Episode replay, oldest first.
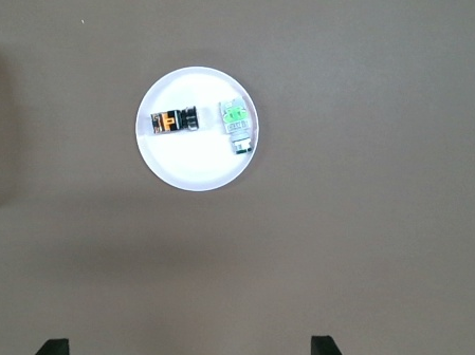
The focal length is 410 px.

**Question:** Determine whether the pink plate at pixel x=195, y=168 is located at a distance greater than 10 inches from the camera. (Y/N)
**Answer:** Y

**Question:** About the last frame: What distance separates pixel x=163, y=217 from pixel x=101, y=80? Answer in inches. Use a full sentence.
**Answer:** The Euclidean distance from pixel x=163, y=217 to pixel x=101, y=80 measures 9.1 inches.

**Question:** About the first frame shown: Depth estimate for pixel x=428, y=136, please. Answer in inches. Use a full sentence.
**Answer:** Looking through the camera, pixel x=428, y=136 is about 24.9 inches away.

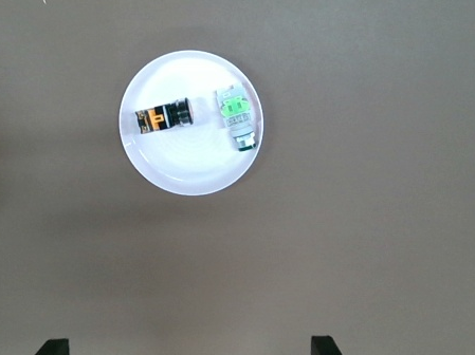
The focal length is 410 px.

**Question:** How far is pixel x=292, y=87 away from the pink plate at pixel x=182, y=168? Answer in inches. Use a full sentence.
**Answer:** Pixel x=292, y=87 and the pink plate at pixel x=182, y=168 sit about 7.0 inches from each other.

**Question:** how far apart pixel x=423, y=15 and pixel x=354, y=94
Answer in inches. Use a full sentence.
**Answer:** A string stretched from pixel x=423, y=15 to pixel x=354, y=94 would measure 4.7 inches.

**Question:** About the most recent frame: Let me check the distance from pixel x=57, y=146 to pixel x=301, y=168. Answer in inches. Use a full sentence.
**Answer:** Pixel x=301, y=168 lies at a distance from pixel x=57, y=146 of about 12.9 inches.

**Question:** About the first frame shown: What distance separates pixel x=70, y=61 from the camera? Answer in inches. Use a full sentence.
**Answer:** From where the picture was taken, pixel x=70, y=61 is about 24.2 inches away.

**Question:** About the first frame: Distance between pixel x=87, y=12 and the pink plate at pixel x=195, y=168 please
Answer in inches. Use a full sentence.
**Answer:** The estimated distance from the pink plate at pixel x=195, y=168 to pixel x=87, y=12 is 11.1 inches.

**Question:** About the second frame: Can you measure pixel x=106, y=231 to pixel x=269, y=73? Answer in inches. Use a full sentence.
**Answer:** The distance of pixel x=106, y=231 from pixel x=269, y=73 is about 12.2 inches.

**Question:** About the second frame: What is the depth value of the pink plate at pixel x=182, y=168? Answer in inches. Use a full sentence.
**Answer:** From where the picture was taken, the pink plate at pixel x=182, y=168 is about 21.6 inches away.

